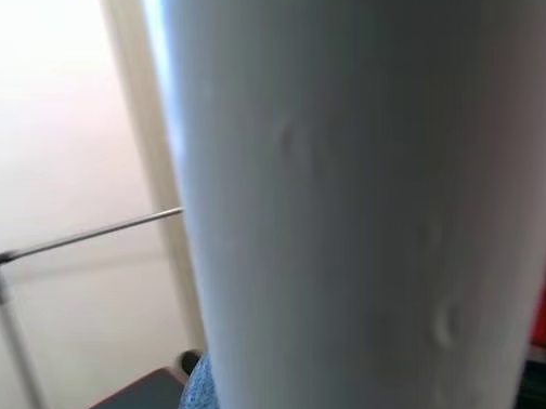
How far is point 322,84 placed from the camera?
5.6cm

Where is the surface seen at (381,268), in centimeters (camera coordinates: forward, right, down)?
(6.6, 1.6, 1.0)

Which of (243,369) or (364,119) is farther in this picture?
(243,369)

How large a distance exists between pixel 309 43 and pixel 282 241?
0.030 metres

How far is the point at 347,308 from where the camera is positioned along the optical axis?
0.069 m

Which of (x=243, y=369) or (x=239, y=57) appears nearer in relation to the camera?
(x=239, y=57)

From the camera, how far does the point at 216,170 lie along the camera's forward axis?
68 mm

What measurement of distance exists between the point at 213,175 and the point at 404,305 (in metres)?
0.036

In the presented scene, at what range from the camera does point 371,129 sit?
0.190 ft

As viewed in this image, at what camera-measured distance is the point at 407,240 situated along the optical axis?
0.064 metres

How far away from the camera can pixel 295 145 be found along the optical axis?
0.201 feet

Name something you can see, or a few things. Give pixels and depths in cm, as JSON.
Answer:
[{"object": "white cylinder", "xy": [381, 197], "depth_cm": 6.2}]

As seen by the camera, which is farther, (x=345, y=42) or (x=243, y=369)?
(x=243, y=369)

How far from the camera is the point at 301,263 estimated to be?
69mm

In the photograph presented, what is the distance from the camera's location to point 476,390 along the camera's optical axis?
78 millimetres

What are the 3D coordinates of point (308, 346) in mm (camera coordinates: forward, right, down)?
(73, 6, 23)

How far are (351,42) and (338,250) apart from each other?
0.099 ft

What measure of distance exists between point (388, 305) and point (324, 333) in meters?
0.011
